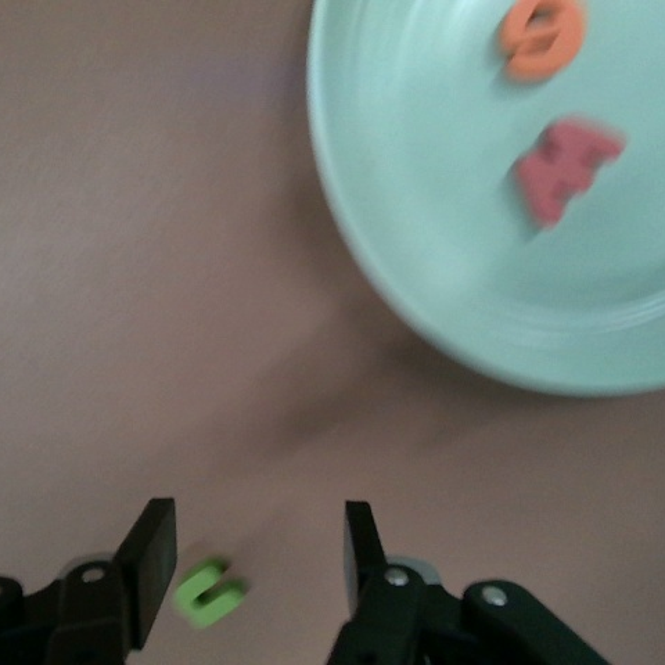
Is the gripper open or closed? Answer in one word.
Open
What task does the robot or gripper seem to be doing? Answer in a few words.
Putting letter-shaped pieces on a plate
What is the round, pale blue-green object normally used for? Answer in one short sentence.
It is normally used for serving food.
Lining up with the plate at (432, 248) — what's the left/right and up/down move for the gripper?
Right 5.8 centimetres, up 8.6 centimetres
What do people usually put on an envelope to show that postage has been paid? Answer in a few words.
A postage stamp
